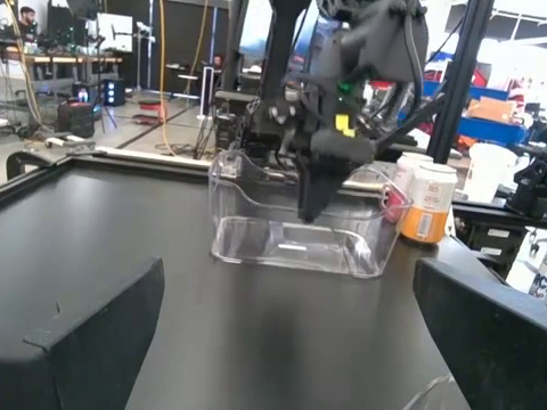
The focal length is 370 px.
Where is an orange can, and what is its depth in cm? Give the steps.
Location: (435, 177)
Edge pixels: (420, 242), (438, 164)
Size in the image = sqrt((438 - 420)**2 + (242 - 164)**2) = 80 px
True size ~ 13.5 cm
Distance from the camera = focal length * true size / size in the image = 370 * 13.5 / 80 = 62.4 cm
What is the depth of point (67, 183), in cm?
68.1
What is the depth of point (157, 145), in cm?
382.4
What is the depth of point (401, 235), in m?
0.657
